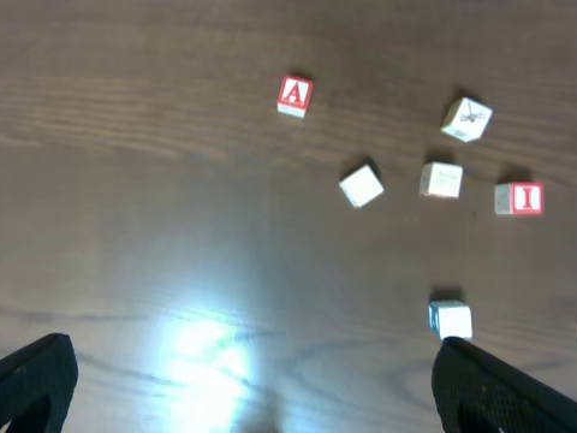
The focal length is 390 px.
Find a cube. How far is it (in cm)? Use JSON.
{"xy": [441, 175], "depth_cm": 38.2}
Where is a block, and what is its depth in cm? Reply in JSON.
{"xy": [468, 118], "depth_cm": 38.0}
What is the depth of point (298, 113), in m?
0.409
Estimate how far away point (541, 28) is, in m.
0.403
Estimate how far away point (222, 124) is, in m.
0.428
